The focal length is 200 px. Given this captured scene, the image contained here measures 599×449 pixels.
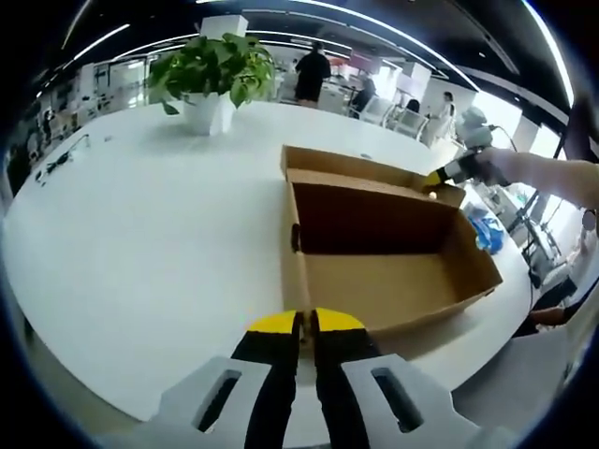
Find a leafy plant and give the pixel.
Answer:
[211,65]

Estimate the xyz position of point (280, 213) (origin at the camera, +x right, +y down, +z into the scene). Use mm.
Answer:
(-40, -14, 298)

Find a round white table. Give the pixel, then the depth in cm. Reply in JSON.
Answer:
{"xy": [140, 234], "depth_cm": 20.7}

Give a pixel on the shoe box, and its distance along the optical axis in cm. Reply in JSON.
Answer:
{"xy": [384, 253], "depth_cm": 27.2}

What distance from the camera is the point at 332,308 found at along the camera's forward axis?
19.8cm

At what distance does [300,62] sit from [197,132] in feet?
8.308

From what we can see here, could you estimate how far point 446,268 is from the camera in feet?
0.880

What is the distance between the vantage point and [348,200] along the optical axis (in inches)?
8.75

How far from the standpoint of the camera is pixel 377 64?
7.661 ft

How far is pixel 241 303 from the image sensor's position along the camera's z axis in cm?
18.7

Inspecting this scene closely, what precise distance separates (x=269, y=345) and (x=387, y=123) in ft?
10.940

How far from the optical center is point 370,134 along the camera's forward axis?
31.77 inches

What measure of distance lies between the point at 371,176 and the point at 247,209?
9.20 inches

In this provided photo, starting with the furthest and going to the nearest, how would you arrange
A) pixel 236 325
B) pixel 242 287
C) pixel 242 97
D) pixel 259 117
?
pixel 259 117, pixel 242 97, pixel 242 287, pixel 236 325

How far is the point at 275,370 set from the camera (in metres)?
0.056

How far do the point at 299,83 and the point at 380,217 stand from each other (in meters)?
2.821

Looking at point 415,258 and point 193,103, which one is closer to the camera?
point 415,258

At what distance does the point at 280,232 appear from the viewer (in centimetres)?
27.1

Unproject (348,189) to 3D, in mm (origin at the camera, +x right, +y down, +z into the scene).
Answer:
(46, -37, 213)

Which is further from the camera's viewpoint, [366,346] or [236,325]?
[236,325]
